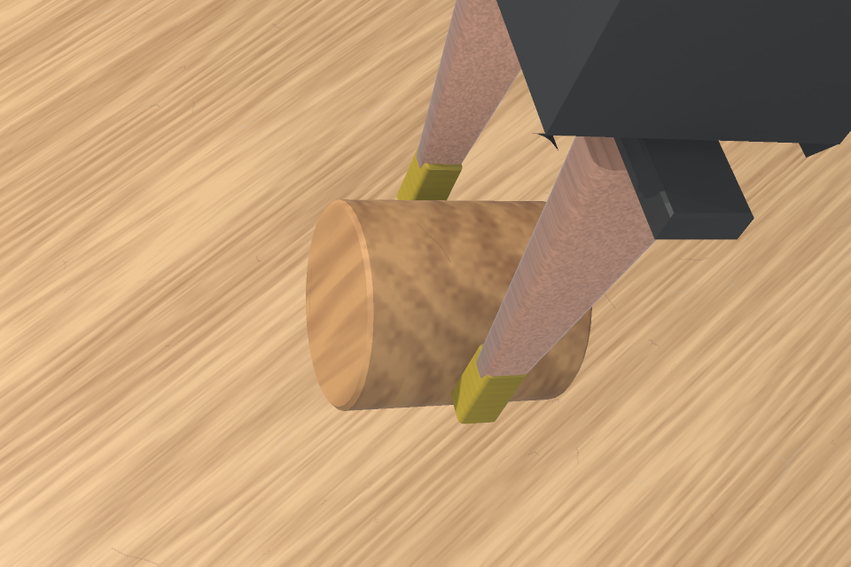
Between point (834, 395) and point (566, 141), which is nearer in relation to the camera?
point (834, 395)

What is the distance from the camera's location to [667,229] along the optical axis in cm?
17.7

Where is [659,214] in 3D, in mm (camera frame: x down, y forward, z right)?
(-10, 177, 33)

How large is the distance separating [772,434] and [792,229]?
0.296ft

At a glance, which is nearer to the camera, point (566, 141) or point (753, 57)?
point (753, 57)

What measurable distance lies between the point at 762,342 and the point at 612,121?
317mm

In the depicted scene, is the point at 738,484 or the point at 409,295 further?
the point at 738,484

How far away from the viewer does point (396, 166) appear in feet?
1.66

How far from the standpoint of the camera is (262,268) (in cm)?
47.8

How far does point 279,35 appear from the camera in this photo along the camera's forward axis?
1.767 ft

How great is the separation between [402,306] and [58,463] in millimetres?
234

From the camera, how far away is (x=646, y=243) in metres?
0.21

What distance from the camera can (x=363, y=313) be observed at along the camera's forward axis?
243mm

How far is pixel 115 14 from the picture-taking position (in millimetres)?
542

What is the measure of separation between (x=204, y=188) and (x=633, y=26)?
0.36 metres

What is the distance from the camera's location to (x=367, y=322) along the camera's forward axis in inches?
9.49

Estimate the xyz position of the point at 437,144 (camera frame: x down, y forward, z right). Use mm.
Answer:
(-29, 261, 2)

